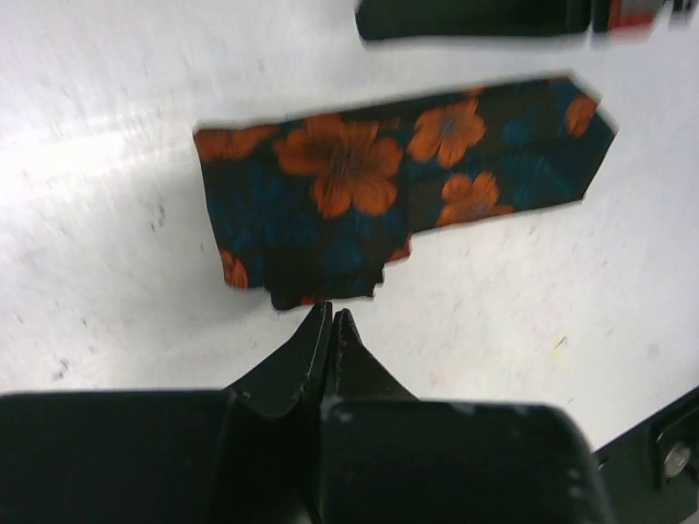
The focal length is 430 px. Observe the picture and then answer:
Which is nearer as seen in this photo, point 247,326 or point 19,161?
point 19,161

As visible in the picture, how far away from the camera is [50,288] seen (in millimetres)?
174

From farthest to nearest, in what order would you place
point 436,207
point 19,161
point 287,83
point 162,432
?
point 436,207
point 287,83
point 19,161
point 162,432

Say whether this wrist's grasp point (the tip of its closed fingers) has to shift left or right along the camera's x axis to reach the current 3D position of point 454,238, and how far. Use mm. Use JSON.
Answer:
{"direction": "right", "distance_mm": 65}

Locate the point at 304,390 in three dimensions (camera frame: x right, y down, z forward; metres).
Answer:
(-0.008, 0.022, 0.077)

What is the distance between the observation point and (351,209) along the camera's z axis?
0.173 m

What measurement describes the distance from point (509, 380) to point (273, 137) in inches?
8.41

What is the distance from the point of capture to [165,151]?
179mm

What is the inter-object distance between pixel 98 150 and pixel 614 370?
0.352m

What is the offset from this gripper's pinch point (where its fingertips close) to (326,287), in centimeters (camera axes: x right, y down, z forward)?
(-0.4, -0.9, 3.0)

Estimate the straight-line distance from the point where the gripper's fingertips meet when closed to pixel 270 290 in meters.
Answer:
0.036

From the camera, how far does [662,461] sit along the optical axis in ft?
1.190

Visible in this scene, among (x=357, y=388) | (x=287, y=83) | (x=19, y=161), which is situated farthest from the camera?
(x=287, y=83)

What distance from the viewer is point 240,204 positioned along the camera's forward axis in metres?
0.166

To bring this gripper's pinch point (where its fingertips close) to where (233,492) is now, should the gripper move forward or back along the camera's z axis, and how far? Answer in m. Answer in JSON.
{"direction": "back", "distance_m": 0.109}

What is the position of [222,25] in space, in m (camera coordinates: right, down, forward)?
(-0.052, -0.101, 0.177)

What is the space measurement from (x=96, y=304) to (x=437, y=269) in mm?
168

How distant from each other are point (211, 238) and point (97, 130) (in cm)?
6.1

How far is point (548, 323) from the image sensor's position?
0.917 ft

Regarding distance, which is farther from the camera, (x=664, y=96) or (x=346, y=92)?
(x=664, y=96)

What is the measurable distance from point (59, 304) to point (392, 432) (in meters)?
0.190

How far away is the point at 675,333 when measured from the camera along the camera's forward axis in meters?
0.332

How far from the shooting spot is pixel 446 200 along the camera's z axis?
22.0 cm

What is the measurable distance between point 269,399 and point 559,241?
24.9cm

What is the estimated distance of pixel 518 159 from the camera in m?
0.228

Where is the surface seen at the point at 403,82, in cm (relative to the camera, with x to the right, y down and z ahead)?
(2.8, -9.1, 21.1)

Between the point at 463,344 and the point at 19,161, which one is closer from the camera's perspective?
the point at 19,161
